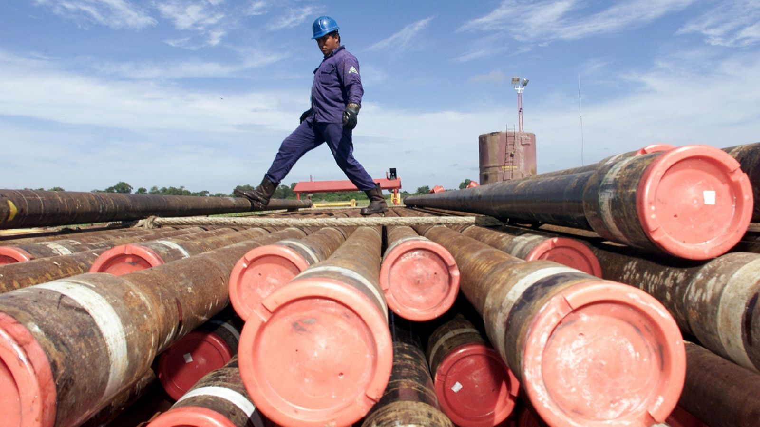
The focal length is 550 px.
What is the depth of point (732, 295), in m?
1.666
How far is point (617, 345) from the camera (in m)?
1.498
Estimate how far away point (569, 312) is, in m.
1.461
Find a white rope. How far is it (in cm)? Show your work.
Position in the image: (323, 222)
Endpoints: (137, 225), (499, 222)
Size in the image = √((499 − 137)² + (225 − 222)²) = 362 px
Real size ≈ 237.0 cm
Distance = focal length × real size ÷ size in the image = 550 × 237.0 ÷ 362 = 360.1 cm
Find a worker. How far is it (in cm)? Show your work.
Position in the image: (326, 122)
Endpoints: (262, 208), (337, 24)
Size in the image = √((337 − 262)² + (208 − 24)²) = 199 px
Real size ≈ 169.9 cm
Distance = focal length × real size ÷ size in the image = 550 × 169.9 ÷ 199 = 469.6 cm
